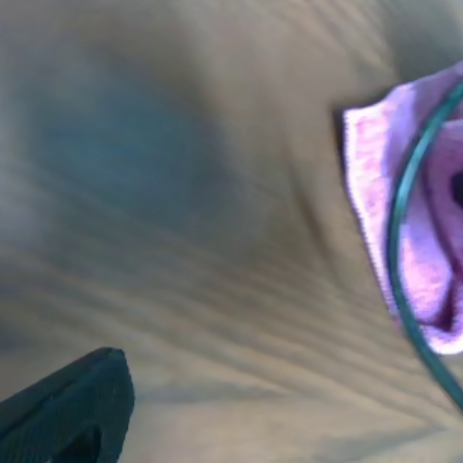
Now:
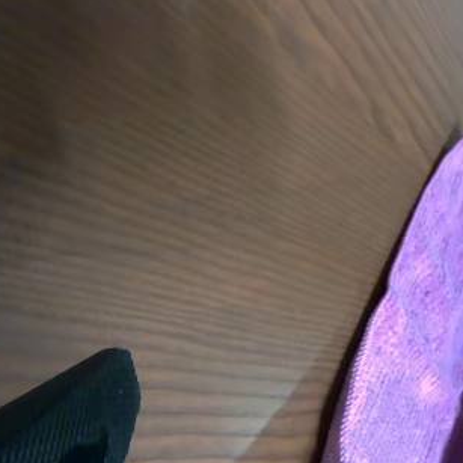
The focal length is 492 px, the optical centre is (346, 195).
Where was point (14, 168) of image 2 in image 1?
[189, 117]
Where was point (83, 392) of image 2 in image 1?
on the gripper
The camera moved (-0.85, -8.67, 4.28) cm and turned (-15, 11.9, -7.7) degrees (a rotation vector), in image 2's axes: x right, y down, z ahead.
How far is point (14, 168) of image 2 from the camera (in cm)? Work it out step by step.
Same point in image 1: (189, 117)
Lens distortion: small
Corrected for the turn = (189, 117) rotated by (15, -11.9, 7.7) degrees = (69, -73)
Disparity in y = -73 - 168 = -241 px
Pixels from centre = -73 - 195 = -268 px
Depth = (focal length · move down - pixels from centre · move ahead) / disparity = (492 · (-8.67) - (-268) · 4.28) / (-241) = (-4265.64 - (-1147.04)) / (-241) = -3118.6 / (-241) = 12.9 cm
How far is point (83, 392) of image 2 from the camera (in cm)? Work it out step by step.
Same point in image 1: it moves with the camera, so can't triangulate
Estimated depth ≈ 7.9 cm
